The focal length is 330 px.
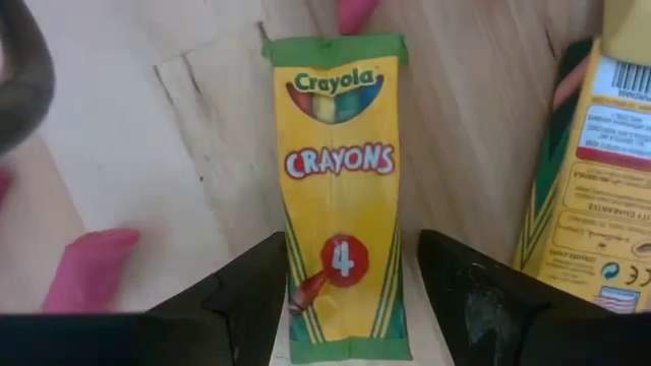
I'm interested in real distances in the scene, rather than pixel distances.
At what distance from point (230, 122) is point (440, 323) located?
8.7 cm

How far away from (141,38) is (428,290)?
0.119 metres

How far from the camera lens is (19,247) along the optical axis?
0.111m

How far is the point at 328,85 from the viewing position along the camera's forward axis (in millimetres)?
90

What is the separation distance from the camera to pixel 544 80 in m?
0.103

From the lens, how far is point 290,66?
9.1 cm

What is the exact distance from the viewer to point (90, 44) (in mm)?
104

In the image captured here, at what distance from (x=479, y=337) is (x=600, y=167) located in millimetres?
61

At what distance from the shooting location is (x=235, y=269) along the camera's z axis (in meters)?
0.075

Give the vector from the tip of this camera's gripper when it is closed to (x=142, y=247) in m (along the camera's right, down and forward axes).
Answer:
(-0.073, 0.002, 0.001)

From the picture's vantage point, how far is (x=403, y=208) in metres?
0.108

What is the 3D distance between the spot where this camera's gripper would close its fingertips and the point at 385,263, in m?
0.017

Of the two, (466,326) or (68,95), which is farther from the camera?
(68,95)

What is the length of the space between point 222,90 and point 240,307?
0.071 m

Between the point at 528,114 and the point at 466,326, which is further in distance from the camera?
the point at 528,114

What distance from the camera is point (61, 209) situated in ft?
0.360

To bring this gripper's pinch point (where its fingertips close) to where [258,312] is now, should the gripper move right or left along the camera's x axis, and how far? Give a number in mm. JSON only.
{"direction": "left", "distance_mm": 25}

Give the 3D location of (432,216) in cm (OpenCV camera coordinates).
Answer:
(3.4, 1.0, 10.8)

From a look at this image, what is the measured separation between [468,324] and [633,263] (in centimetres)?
6.0

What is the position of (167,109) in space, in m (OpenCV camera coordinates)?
(-0.052, -0.025, 0.106)

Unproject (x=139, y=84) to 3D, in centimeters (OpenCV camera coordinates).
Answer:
(-6.0, -3.3, 10.5)

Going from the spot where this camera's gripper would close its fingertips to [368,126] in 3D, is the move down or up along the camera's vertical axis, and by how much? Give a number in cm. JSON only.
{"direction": "up", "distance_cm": 3.5}

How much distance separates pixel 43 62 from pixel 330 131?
9.6 centimetres

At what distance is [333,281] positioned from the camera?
0.094m
